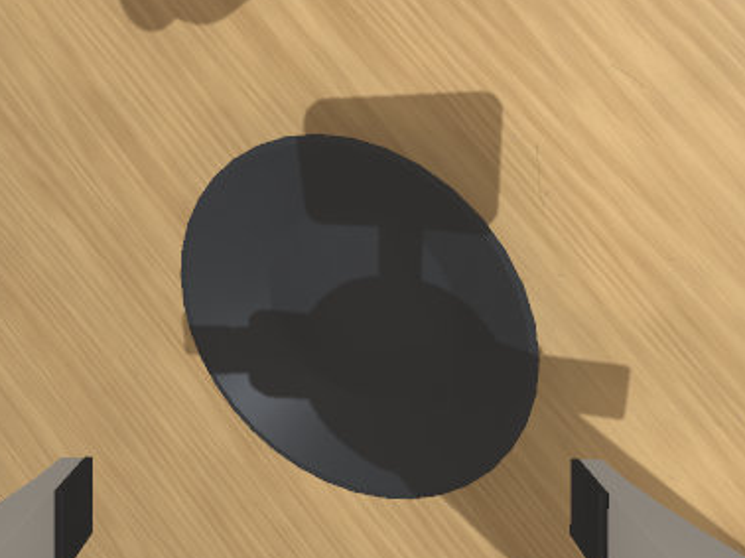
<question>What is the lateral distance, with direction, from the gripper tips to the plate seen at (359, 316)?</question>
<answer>right by 1.1 cm</answer>
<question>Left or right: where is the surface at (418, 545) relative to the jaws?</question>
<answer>right</answer>
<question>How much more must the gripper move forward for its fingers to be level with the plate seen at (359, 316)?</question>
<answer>11.9 cm</answer>
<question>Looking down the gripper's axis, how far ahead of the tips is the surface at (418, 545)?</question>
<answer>14.3 cm</answer>
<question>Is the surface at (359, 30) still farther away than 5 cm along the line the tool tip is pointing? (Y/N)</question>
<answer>Y</answer>
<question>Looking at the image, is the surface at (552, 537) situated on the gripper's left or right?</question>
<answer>right</answer>
